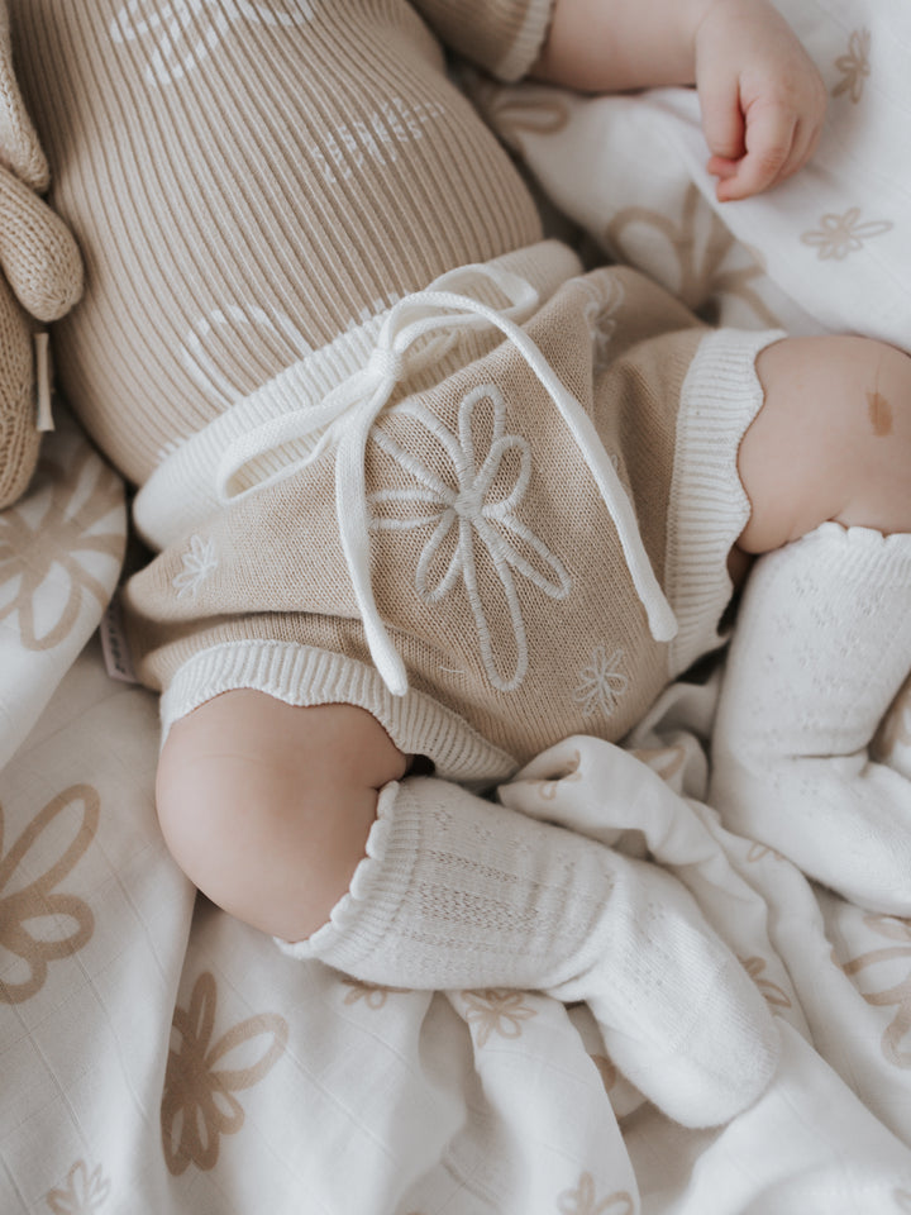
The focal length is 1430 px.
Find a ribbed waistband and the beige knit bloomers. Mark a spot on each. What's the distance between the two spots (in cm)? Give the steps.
Ribbed waistband: pixel (308, 385), depth: about 48.8 cm
Beige knit bloomers: pixel (462, 515), depth: about 46.4 cm
Difference in the image plane: about 7.0 cm
Depth difference = 48.8 - 46.4 = 2.4 cm
Straight-line distance = sqrt(difference in the image plane^2 + depth difference^2) = sqrt(7.0^2 + 2.4^2) = 7.4 cm
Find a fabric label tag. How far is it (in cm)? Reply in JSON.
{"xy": [43, 382], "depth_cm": 50.5}
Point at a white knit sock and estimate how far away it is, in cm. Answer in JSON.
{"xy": [556, 942], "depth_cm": 45.8}
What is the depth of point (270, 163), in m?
0.485
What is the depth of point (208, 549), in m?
0.489
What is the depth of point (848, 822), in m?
0.486
